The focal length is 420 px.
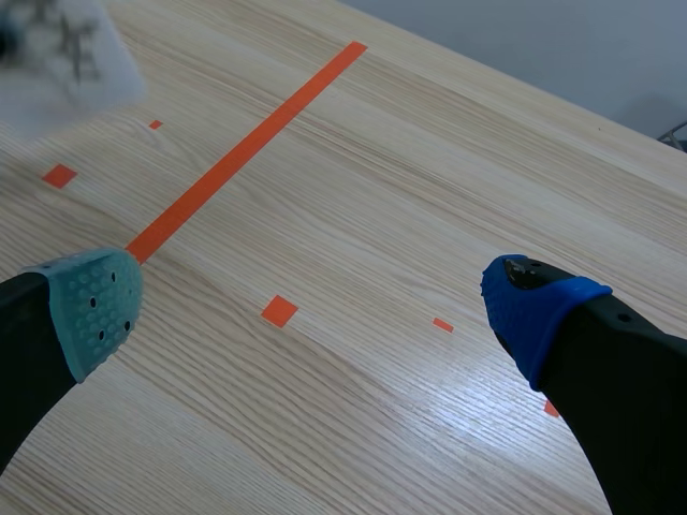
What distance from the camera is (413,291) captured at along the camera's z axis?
0.33m

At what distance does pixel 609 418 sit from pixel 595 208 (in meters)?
0.39

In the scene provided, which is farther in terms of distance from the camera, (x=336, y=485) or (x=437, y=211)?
(x=437, y=211)

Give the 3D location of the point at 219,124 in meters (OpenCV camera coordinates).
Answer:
(-0.123, -0.123, 0.394)

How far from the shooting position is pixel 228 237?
333mm

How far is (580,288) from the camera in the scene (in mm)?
87

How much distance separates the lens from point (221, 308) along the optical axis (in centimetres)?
30.2

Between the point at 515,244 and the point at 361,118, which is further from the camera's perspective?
the point at 361,118

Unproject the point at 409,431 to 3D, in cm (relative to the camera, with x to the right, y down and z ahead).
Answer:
(3.9, 11.7, 27.7)

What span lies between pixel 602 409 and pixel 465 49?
1293mm

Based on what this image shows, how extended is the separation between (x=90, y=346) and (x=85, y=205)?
0.29 m

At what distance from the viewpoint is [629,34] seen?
115.4 centimetres

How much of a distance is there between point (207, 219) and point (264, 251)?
0.180 ft

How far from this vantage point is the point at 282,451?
26.0 cm

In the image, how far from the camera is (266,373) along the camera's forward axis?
283 millimetres

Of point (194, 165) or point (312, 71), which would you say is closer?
point (194, 165)

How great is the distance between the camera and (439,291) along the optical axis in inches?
13.18

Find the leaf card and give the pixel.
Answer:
(63, 54)
